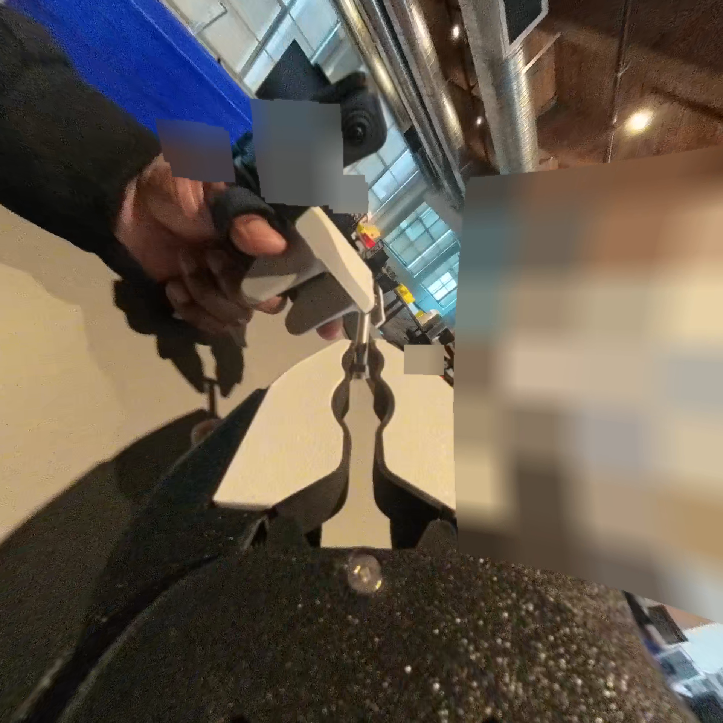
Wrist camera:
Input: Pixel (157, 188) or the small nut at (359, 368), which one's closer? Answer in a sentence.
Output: Between pixel (157, 188) and the small nut at (359, 368), the nearer to the camera turns out to be the small nut at (359, 368).
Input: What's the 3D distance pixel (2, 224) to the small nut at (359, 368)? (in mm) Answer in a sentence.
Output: A straight line from pixel (2, 224) to the small nut at (359, 368) would be 209 millimetres long.
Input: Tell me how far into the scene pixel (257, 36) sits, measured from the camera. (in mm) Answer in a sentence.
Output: Pixel (257, 36) has a depth from the camera of 4779 millimetres.
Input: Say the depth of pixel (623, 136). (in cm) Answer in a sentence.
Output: The camera sees pixel (623, 136) at a depth of 276.5 centimetres.
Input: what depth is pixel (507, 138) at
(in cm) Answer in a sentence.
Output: The range from the camera to pixel (507, 138) is 293.1 centimetres.
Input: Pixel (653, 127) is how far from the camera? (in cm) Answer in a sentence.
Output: From the lens, pixel (653, 127) is about 254.9 centimetres away.
